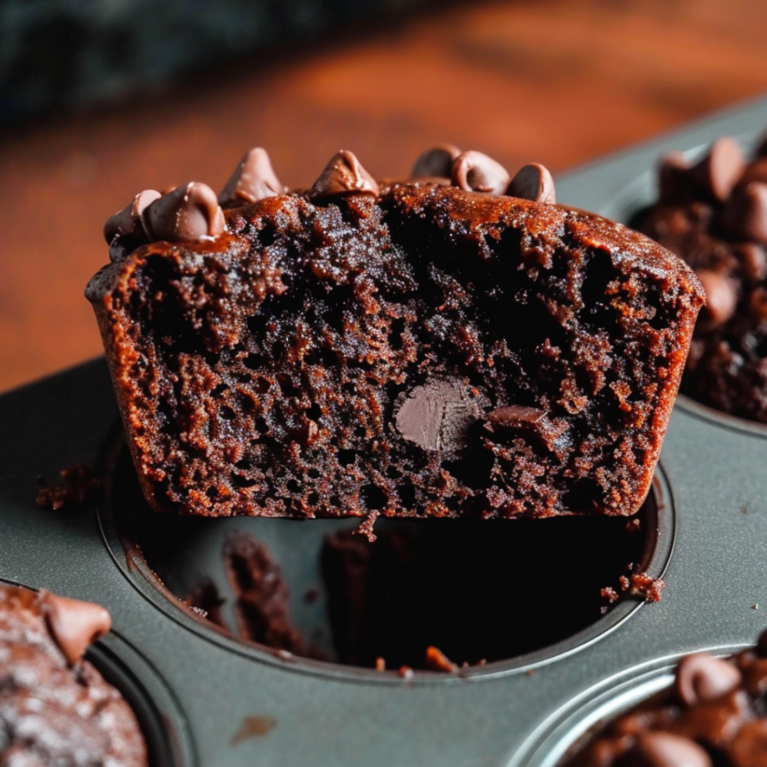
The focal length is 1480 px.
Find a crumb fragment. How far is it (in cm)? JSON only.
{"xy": [70, 488], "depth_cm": 17.7}
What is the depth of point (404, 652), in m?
0.20
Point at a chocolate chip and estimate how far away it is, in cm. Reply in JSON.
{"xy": [527, 423], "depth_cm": 17.1}
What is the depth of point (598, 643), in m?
0.16
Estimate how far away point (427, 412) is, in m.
0.17
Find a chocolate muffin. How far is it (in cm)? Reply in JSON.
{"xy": [390, 344], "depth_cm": 17.0}
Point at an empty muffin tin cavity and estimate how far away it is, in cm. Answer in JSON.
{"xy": [389, 580], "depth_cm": 20.6}
